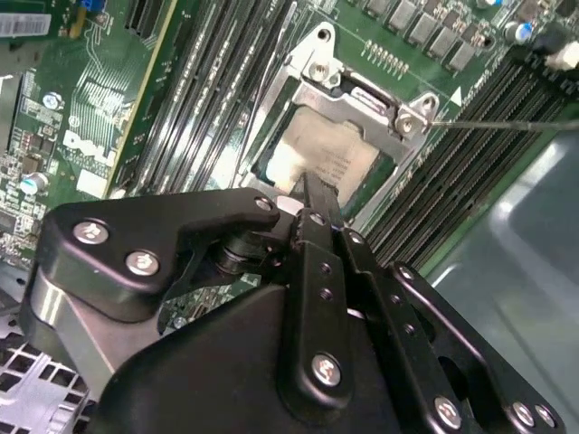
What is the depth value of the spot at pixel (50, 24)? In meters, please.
0.124 m.
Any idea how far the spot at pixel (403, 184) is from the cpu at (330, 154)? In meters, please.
0.043 m.
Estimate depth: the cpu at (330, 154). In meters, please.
0.166 m.
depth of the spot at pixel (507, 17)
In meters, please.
0.147 m.
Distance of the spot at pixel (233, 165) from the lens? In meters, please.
0.175 m.
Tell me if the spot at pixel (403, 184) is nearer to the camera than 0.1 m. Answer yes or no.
No.
